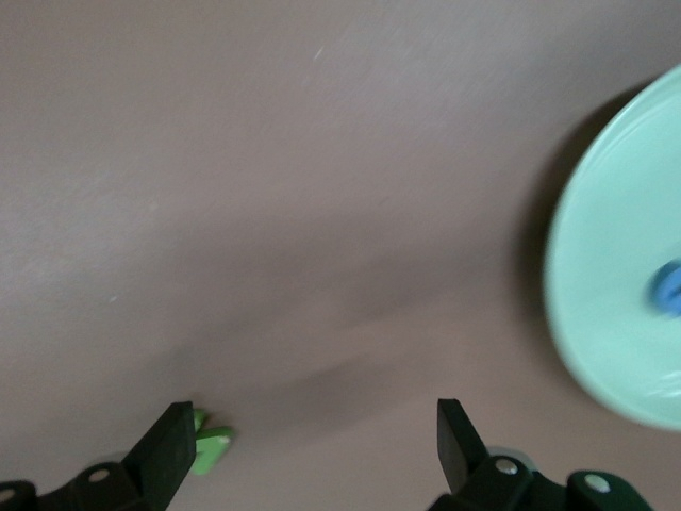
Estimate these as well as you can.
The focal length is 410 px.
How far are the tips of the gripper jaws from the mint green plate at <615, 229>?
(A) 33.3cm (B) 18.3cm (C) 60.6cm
B
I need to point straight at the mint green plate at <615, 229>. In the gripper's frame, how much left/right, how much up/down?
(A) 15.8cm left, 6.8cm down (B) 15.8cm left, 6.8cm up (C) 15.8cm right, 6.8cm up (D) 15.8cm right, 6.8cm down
C
